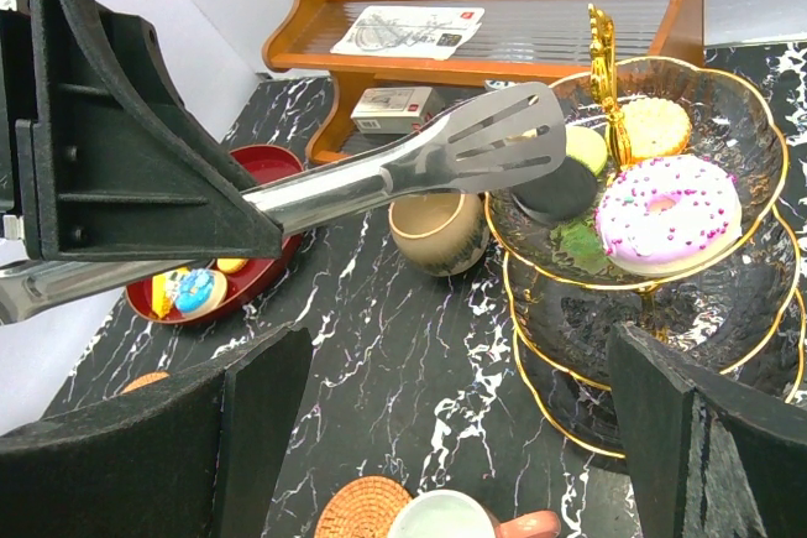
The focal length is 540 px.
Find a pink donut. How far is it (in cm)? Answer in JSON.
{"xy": [666, 213], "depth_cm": 24.8}
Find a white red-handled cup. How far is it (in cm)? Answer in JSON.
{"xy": [465, 532], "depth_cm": 35.8}
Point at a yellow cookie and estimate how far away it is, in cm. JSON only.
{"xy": [653, 124], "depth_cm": 30.9}
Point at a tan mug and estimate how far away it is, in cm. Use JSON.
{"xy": [438, 231], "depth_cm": 52.0}
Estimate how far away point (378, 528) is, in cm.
47.4
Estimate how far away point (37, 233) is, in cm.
19.2
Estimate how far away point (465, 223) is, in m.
0.530
